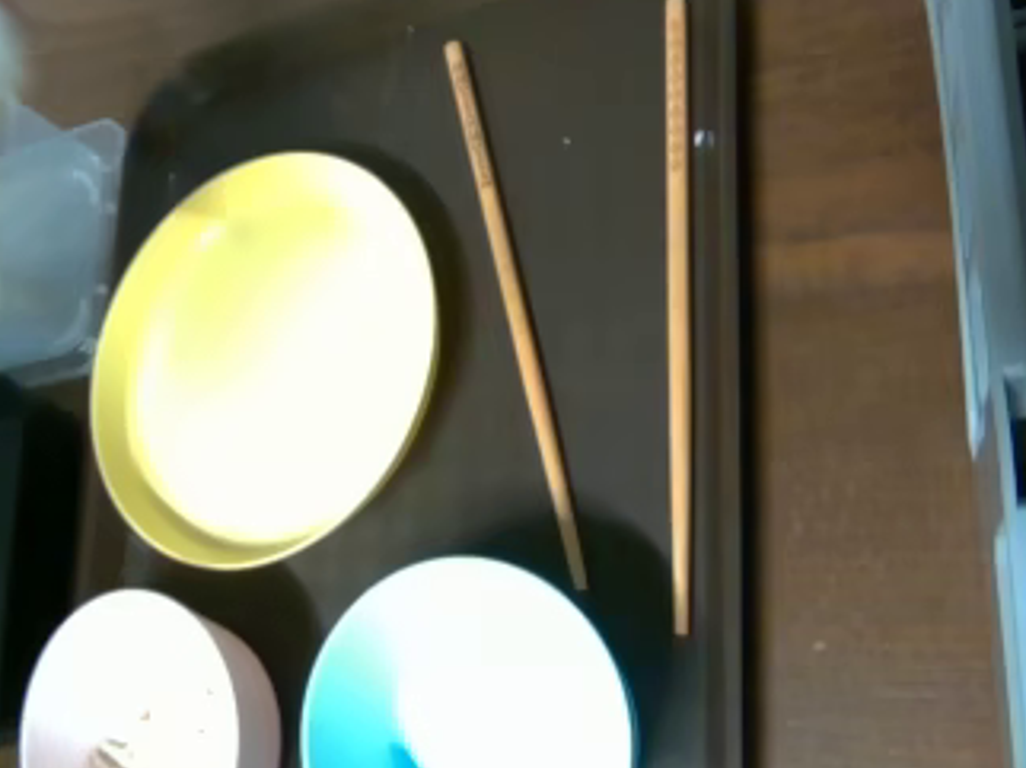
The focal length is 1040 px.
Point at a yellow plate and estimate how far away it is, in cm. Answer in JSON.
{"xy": [269, 329], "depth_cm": 46.1}
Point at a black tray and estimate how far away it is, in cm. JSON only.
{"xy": [326, 84], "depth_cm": 46.9}
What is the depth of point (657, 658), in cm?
35.2
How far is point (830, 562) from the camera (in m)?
0.330
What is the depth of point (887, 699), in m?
0.315
